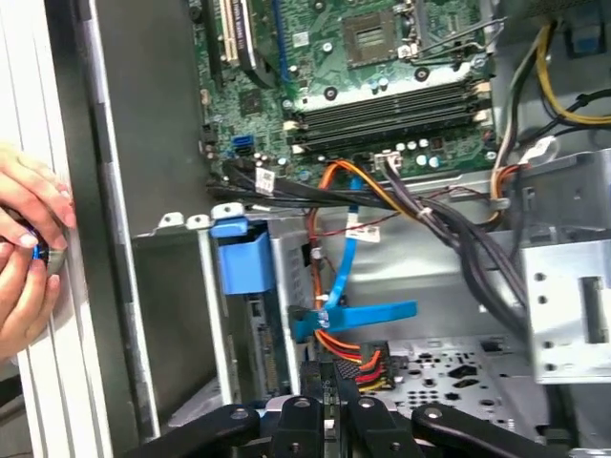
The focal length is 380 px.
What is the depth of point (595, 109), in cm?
28.2
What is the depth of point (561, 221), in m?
0.196
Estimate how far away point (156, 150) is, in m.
0.260
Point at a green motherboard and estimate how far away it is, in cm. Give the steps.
Position in the image: (329, 80)
Edges: (200, 92), (489, 92)
Size in pixels = 489 - 200 = 289 px
Physical size: about 24.1 cm
Distance from the camera = focal length * physical size / size in pixels = 380 * 24.1 / 289 = 31.7 cm
